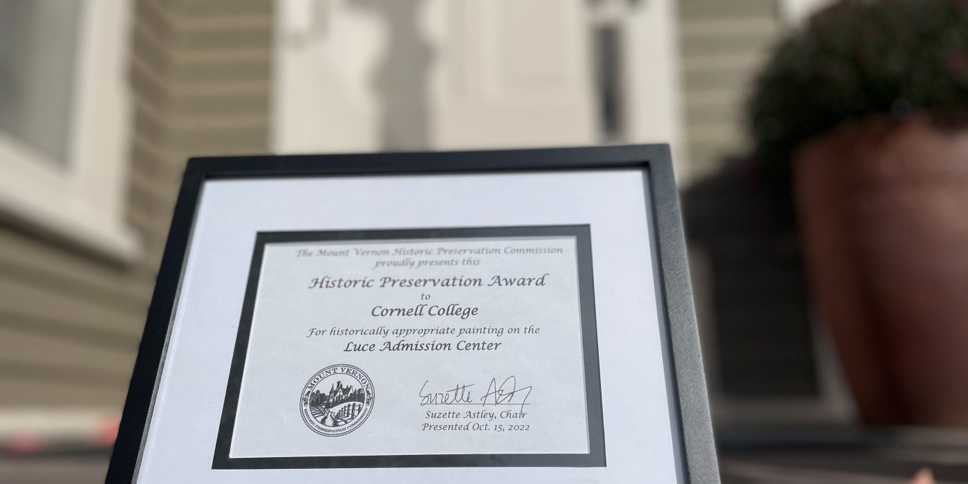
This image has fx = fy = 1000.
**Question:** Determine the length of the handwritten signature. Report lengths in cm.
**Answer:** Roughly 5.4cm at its longest.

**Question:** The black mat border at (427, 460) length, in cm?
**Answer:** Maybe 18.3cm.

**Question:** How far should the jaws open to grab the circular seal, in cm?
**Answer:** About 3.9cm across.

